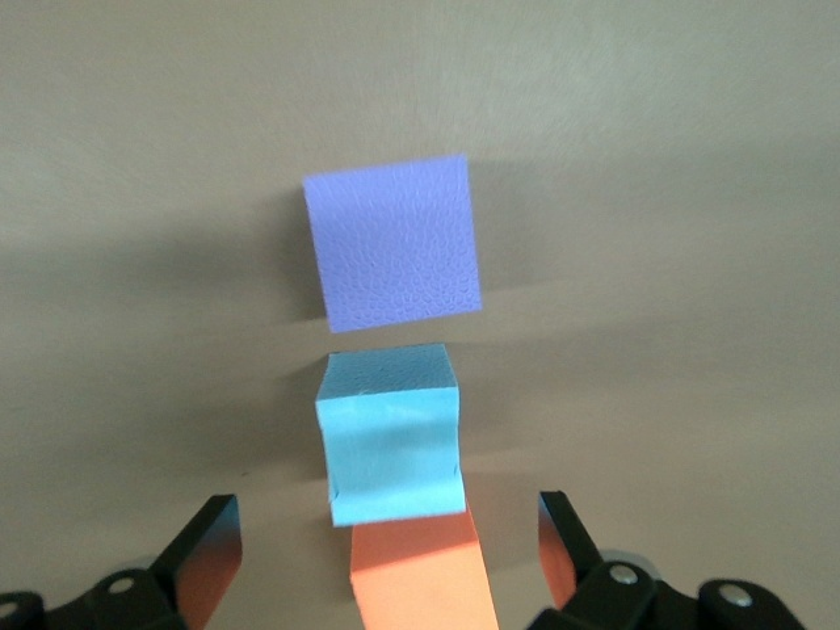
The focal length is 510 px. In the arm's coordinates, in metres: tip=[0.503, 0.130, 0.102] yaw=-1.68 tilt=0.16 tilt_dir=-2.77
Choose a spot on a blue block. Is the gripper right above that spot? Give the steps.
Blue block: at (391, 440)
Going straight down, the gripper lands at: (387, 448)
Gap right in the picture ≈ 0.002 m
Gap up in the picture ≈ 0.003 m
Picture right, in the arm's axes = (cos(yaw), sin(yaw)) = (cos(-1.68), sin(-1.68)) = (-0.109, -0.994)
Picture up, in the arm's axes = (-sin(yaw), cos(yaw)) = (0.994, -0.109)
Move = gap right × picture right + gap up × picture up = 0.002 × (-0.109, -0.994) + 0.003 × (0.994, -0.109) = (0.003, -0.002) m
Goal = tip + move = (0.503, 0.130) + (0.003, -0.002) = (0.506, 0.128) m
Distance to move = √(0.003² + (-0.002)²) = 0.004 m
Lined up (within 0.02 m)? 0.004 < 0.02, so yes
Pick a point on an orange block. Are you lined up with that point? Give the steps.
Orange block: at (420, 579)
Going straight down, the gripper lands at: (387, 448)
Gap right in the picture ≈ 0.013 m
Gap up in the picture ≈ -0.074 m
Picture right, in the arm's axes = (cos(yaw), sin(yaw)) = (cos(-1.68), sin(-1.68)) = (-0.109, -0.994)
Picture up, in the arm's axes = (-sin(yaw), cos(yaw)) = (0.994, -0.109)
Move = gap right × picture right + gap up × picture up = 0.013 × (-0.109, -0.994) + (-0.074) × (0.994, -0.109) = (-0.075, -0.005) m
Goal = tip + move = (0.503, 0.130) + (-0.075, -0.005) = (0.428, 0.125) m
Distance to move = √((-0.075)² + (-0.005)²) = 0.075 m
Lined up (within 0.02 m)? 0.075 ≥ 0.02, so no
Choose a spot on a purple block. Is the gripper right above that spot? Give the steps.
Purple block: at (394, 243)
Going straight down, the gripper lands at: (387, 448)
Gap right in the picture ≈ 0.004 m
Gap up in the picture ≈ 0.079 m
Picture right, in the arm's axes = (cos(yaw), sin(yaw)) = (cos(-1.68), sin(-1.68)) = (-0.109, -0.994)
Picture up, in the arm's axes = (-sin(yaw), cos(yaw)) = (0.994, -0.109)
Move = gap right × picture right + gap up × picture up = 0.004 × (-0.109, -0.994) + 0.079 × (0.994, -0.109) = (0.078, -0.013) m
Goal = tip + move = (0.503, 0.130) + (0.078, -0.013) = (0.581, 0.117) m
Distance to move = √(0.078² + (-0.013)²) = 0.079 m
Lined up (within 0.02 m)? 0.079 ≥ 0.02, so no
